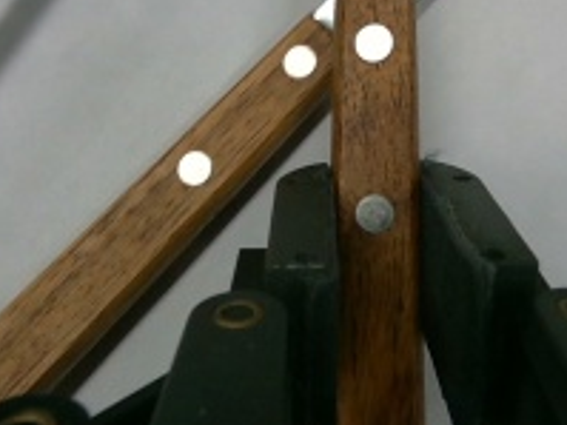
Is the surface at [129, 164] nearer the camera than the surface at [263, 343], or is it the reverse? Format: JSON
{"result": "surface at [263, 343]"}
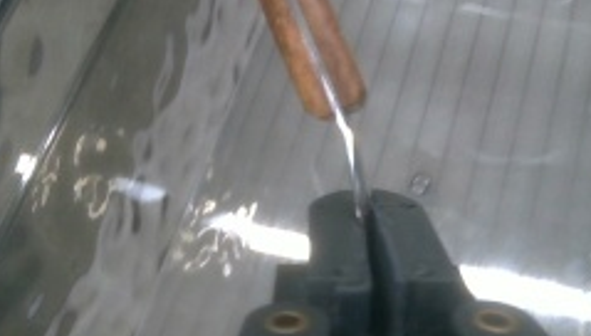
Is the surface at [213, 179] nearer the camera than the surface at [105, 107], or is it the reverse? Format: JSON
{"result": "surface at [105, 107]"}
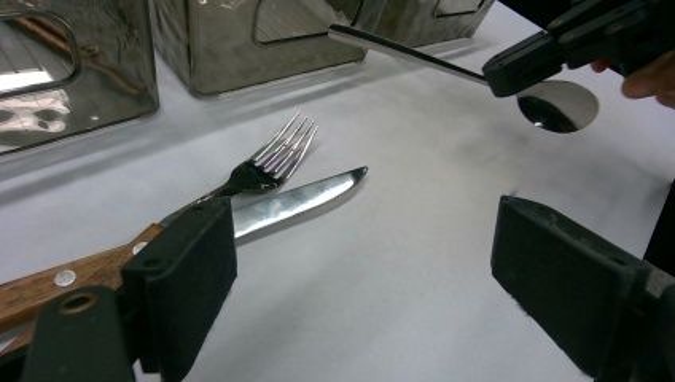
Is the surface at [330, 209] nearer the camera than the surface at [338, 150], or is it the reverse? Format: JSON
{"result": "surface at [330, 209]"}
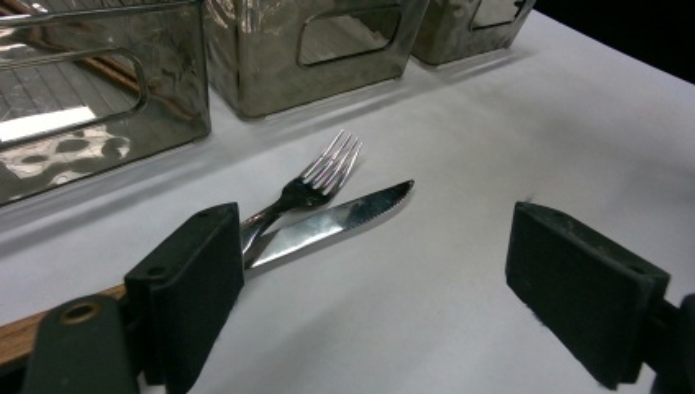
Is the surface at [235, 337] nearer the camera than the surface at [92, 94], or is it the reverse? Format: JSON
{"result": "surface at [235, 337]"}
